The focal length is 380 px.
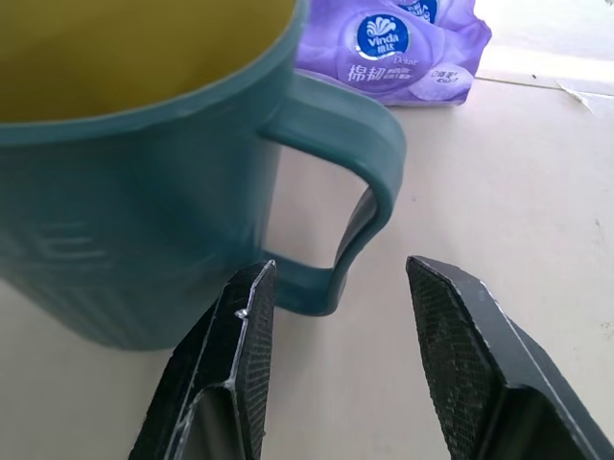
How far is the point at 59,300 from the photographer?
8.5 cm

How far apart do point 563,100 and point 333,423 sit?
249 millimetres

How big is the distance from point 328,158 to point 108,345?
0.285 ft

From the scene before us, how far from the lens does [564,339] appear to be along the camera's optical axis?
0.141 metres

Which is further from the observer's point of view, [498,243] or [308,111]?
[498,243]

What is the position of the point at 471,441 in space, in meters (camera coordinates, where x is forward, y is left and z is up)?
(0.064, -0.029, -0.036)

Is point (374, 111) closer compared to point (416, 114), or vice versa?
point (374, 111)

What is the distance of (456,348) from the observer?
68mm

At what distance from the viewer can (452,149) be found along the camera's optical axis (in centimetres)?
19.4

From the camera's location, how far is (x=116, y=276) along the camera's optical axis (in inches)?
3.11

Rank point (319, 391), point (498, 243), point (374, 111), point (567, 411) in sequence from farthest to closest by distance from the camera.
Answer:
point (498, 243) > point (319, 391) > point (374, 111) > point (567, 411)

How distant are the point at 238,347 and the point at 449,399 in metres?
0.042

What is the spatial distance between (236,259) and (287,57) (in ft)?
0.160

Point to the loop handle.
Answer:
(369,192)

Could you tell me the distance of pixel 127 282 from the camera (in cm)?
8.2

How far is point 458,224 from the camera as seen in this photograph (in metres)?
0.164

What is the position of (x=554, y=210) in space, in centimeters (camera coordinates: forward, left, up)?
(18.1, -12.2, 0.9)

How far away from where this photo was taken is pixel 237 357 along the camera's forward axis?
61mm
